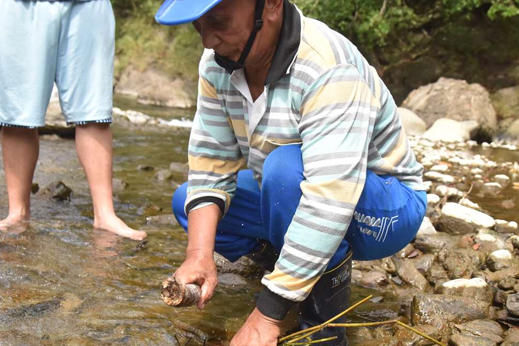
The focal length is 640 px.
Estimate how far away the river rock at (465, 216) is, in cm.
392.2
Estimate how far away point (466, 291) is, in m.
2.742
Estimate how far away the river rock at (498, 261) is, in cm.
313.3
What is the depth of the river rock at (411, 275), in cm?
302.0
